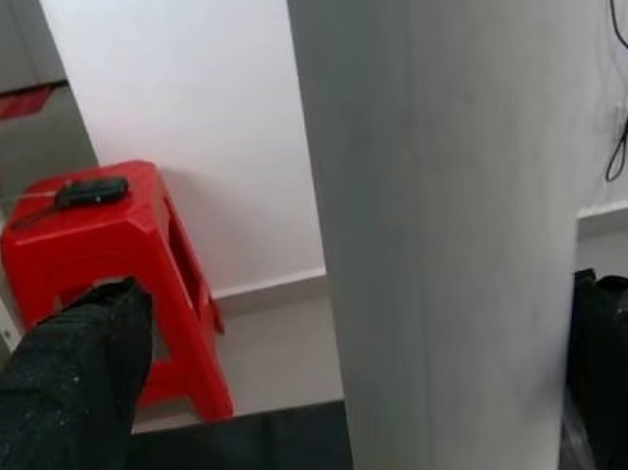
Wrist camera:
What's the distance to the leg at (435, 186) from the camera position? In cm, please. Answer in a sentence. The z-distance from the camera to the leg at (435, 186) is 7.0 centimetres.
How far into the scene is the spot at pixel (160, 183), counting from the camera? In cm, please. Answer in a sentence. From the viewpoint of this photo, the spot at pixel (160, 183) is 112.3 centimetres away.
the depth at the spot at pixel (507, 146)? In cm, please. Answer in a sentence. The distance from the camera to the spot at pixel (507, 146) is 6.9 centimetres.
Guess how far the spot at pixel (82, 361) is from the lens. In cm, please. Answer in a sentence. The distance from the camera to the spot at pixel (82, 361) comes out to 7.4 centimetres.
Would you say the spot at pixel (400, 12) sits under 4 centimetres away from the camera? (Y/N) N.
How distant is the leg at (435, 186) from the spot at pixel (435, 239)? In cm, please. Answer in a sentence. The real-world distance between the spot at pixel (435, 239) and the leg at (435, 186) is approximately 0.7 centimetres.
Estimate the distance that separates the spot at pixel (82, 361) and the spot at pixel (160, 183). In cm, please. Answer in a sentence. The distance from the spot at pixel (82, 361) to the spot at pixel (160, 183) is 108.6 centimetres.
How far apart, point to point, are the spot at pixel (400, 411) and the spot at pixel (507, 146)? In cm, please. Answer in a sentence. The Euclidean distance from the spot at pixel (400, 411) to the spot at pixel (507, 146) measures 4.0 centimetres.
